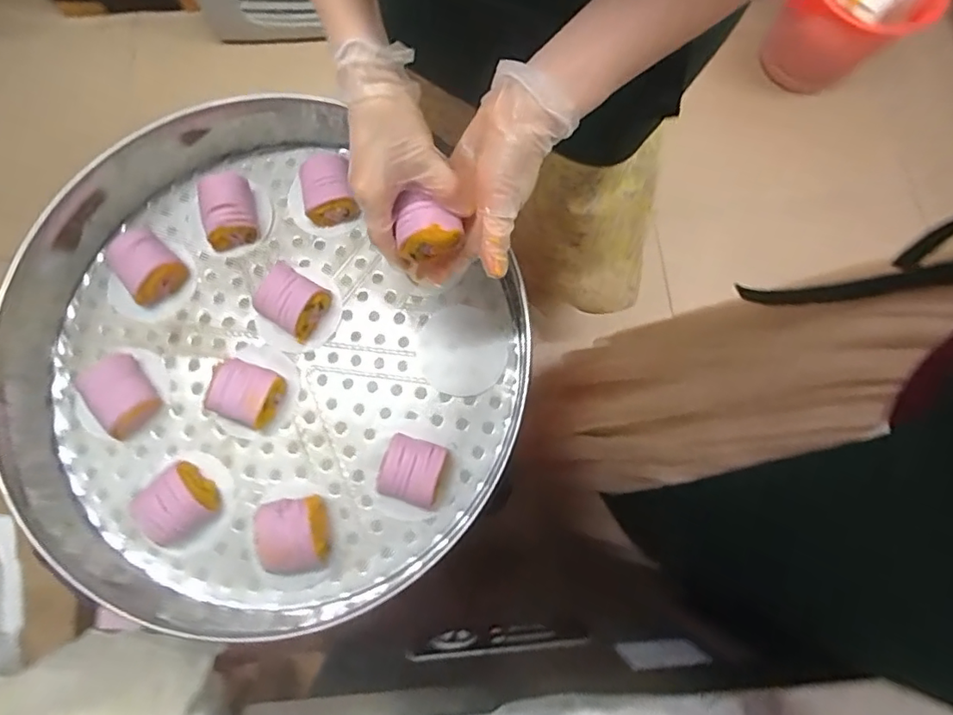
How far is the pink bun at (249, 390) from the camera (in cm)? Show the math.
Edge pixels: (211, 379), (280, 406)
Real size ≈ 7.5 cm
Size in pixels = √((280 − 211)² + (406 − 379)²) = 74 px
Focal length ≈ 560 px
Distance = focal length × real size ÷ size in pixels = 560 × 7.5 ÷ 74 = 56.8 cm
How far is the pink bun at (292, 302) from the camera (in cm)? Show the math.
Edge pixels: (260, 282), (321, 321)
Real size ≈ 7.7 cm
Size in pixels = √((321 − 260)² + (321 − 282)²) = 72 px
Distance = focal length × real size ÷ size in pixels = 560 × 7.7 ÷ 72 = 59.9 cm
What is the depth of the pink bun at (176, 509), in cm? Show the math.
Edge pixels: (144, 534), (209, 478)
Real size ≈ 8.4 cm
Size in pixels = √((209 − 144)² + (534 − 478)²) = 86 px
Distance = focal length × real size ÷ size in pixels = 560 × 8.4 ÷ 86 = 54.7 cm
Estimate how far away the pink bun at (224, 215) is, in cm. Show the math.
Edge pixels: (220, 171), (234, 249)
Real size ≈ 8.9 cm
Size in pixels = √((234 − 220)² + (249 − 171)²) = 79 px
Distance = focal length × real size ÷ size in pixels = 560 × 8.9 ÷ 79 = 63.1 cm
